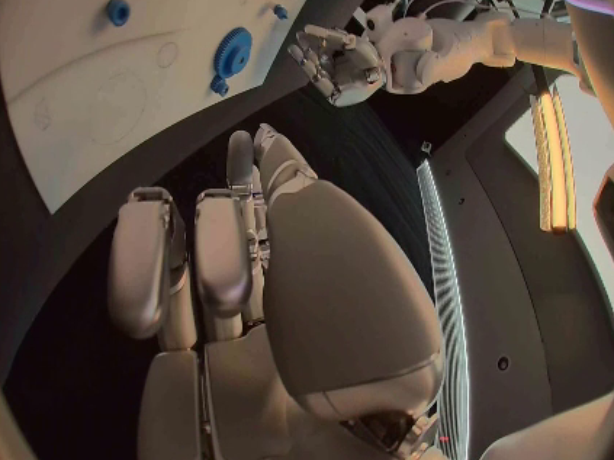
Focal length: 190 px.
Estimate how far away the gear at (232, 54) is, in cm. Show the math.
Real size ≈ 6.1 cm
Endpoints: (218, 76), (248, 31)
Size in pixels = √((248 - 218)² + (76 - 31)²) = 54 px
Depth = focal length × real size / size in pixels = 190 × 6.1 / 54 = 21.5 cm
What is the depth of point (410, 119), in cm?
268.5
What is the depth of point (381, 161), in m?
1.92
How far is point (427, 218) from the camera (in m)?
2.26
